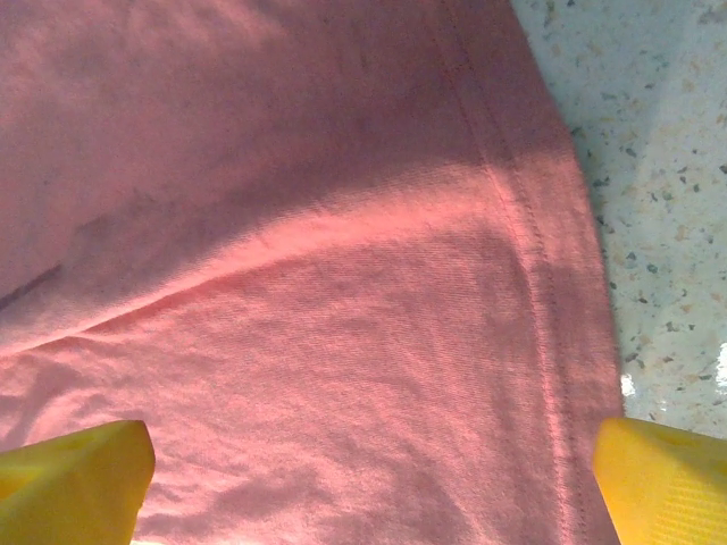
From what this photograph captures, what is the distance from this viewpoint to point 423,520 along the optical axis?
15.7 centimetres

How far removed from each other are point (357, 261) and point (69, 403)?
20.3 centimetres

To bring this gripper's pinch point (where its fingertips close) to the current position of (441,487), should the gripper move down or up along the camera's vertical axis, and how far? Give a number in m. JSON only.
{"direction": "down", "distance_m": 0.037}

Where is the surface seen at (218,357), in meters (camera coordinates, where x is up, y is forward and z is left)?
(-0.033, 0.182, 0.060)

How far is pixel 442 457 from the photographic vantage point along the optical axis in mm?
148

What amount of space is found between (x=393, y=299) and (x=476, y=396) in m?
0.039

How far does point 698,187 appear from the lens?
100 mm

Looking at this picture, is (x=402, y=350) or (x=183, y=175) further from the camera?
(x=183, y=175)

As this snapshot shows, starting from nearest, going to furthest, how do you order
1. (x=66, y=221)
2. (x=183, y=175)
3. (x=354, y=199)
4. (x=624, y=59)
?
(x=624, y=59) → (x=354, y=199) → (x=183, y=175) → (x=66, y=221)

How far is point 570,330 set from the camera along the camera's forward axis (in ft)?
0.390

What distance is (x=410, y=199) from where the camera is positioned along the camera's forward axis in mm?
128

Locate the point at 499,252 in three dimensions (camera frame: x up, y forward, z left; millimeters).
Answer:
(7, 123, -37)

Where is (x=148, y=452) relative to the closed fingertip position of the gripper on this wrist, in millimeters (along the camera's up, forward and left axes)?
(-3, 1, 48)

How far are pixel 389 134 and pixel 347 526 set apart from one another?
14.8 cm

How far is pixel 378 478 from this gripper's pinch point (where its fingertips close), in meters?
0.079

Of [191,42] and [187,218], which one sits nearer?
[191,42]

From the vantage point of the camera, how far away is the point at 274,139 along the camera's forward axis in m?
0.145

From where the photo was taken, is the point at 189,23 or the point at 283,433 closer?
the point at 189,23

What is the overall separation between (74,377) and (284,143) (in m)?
0.185

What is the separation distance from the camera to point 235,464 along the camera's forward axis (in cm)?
19.4

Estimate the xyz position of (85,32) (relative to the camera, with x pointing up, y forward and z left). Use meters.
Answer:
(0.094, 0.169, 0.107)

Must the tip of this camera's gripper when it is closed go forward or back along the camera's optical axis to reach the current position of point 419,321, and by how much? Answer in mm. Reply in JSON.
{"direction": "forward", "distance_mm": 45}

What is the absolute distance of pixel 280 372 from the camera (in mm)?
169

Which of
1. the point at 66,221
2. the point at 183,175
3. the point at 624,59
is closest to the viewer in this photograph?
the point at 624,59

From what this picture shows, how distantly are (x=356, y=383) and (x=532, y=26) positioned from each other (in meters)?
0.117

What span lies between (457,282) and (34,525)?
106 mm

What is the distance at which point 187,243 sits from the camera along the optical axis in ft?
0.568
